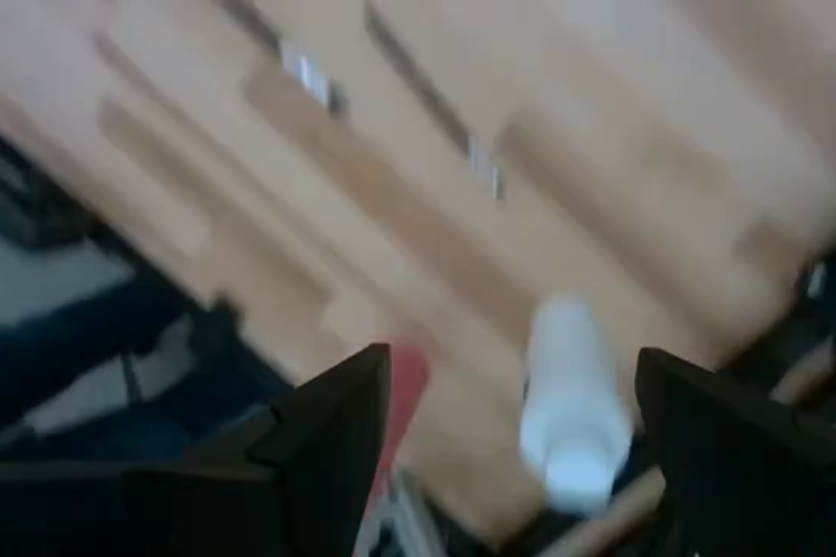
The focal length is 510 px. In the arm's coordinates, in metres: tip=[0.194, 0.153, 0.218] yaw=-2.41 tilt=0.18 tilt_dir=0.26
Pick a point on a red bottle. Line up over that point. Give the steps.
Red bottle: at (406, 393)
Going straight down, the gripper lands at: (541, 214)
Error right in the picture ~ -0.080 m
Error up in the picture ~ -0.110 m
Picture right, in the arm's axes = (cos(yaw), sin(yaw)) = (cos(-2.41), sin(-2.41)) = (-0.744, -0.668)
Picture up, in the arm's axes = (-sin(yaw), cos(yaw)) = (0.668, -0.744)
Move = error right * picture right + error up * picture up = -0.080 * (-0.744, -0.668) + (-0.110) * (0.668, -0.744) = (-0.014, 0.135) m
Target = tip + move = (0.194, 0.153) + (-0.014, 0.135) = (0.180, 0.288) m
Distance to move = sqrt((-0.014)**2 + 0.135**2) = 0.136 m
Lined up already (within 0.02 m)? 0.136 >= 0.02, so no
